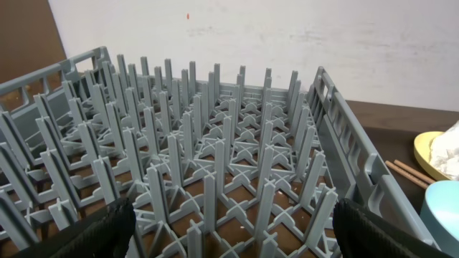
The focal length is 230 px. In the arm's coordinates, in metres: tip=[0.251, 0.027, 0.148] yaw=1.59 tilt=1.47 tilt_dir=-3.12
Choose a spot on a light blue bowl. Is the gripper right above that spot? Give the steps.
Light blue bowl: at (440, 205)
Spot straight below the gripper: below the picture
Offset right in the picture: about 0.264 m
Offset up in the picture: about 0.128 m
Picture right, in the arm's axes = (cos(yaw), sin(yaw)) = (cos(1.59), sin(1.59)) = (-0.019, 1.000)
Picture up, in the arm's axes = (-sin(yaw), cos(yaw)) = (-1.000, -0.019)
Move = offset right * picture right + offset up * picture up = 0.264 * (-0.019, 1.000) + 0.128 * (-1.000, -0.019) = (-0.133, 0.262) m
Goal = tip + move = (0.251, 0.027) + (-0.133, 0.262) = (0.118, 0.289) m
Distance to move = sqrt((-0.133)^2 + 0.262^2) = 0.294 m
Lined up (within 0.02 m)? 0.294 >= 0.02, so no
